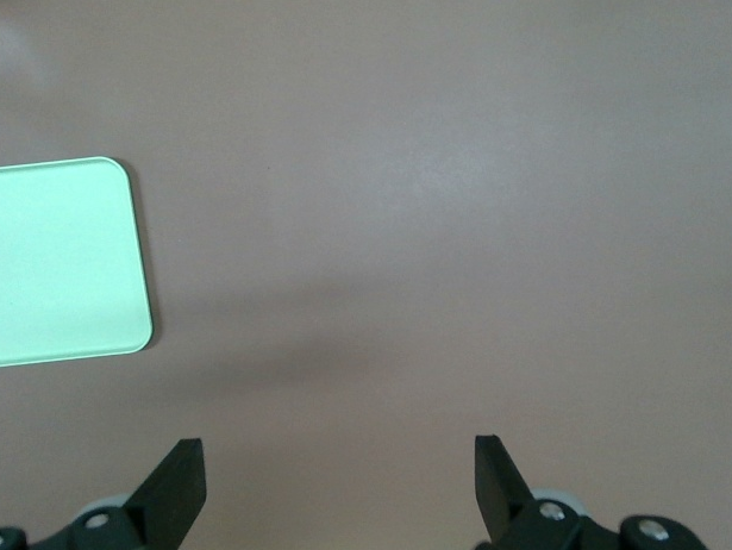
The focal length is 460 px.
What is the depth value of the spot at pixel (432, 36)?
About 58.8 cm.
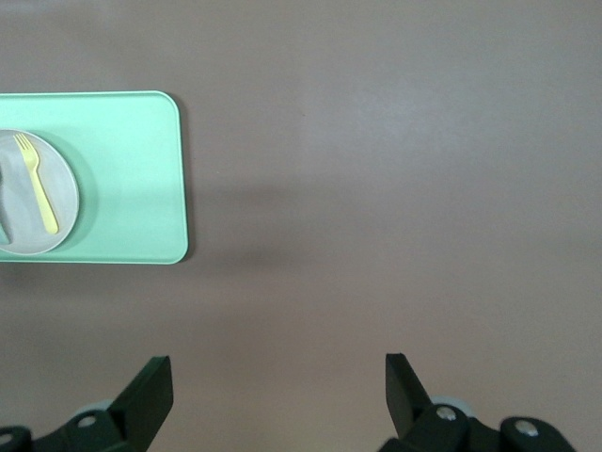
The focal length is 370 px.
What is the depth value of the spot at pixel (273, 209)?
About 56.3 cm.
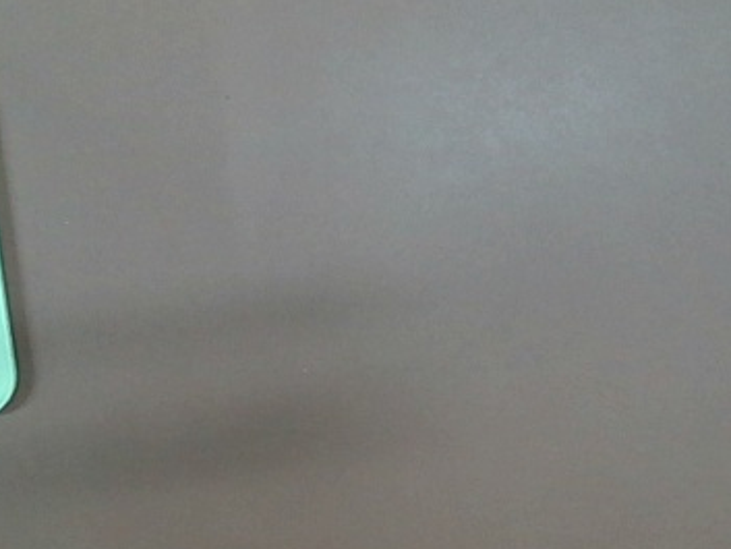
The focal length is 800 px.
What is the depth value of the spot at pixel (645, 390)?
About 62.2 cm.
